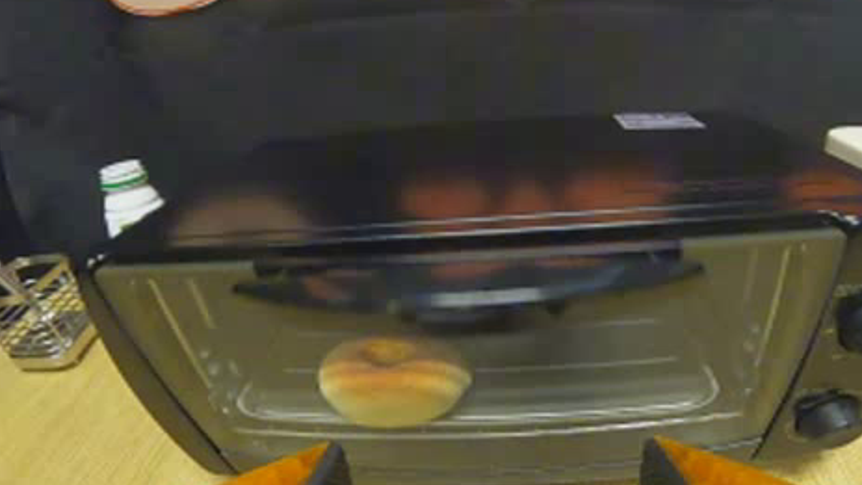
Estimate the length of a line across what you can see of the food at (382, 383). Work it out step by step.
True span ≈ 6.9 cm
Edges: (318, 383), (470, 383)
Span in pixels = 470 - 318 = 152 px
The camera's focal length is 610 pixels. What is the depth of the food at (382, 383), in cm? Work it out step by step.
Distance = focal length · true span / span in pixels = 610 · 6.9 / 152 = 27.7 cm
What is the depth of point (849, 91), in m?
0.618
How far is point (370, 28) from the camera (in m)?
0.633
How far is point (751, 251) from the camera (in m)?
0.218
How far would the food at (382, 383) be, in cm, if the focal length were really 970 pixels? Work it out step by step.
Distance = focal length · true span / span in pixels = 970 · 6.9 / 152 = 44.0 cm
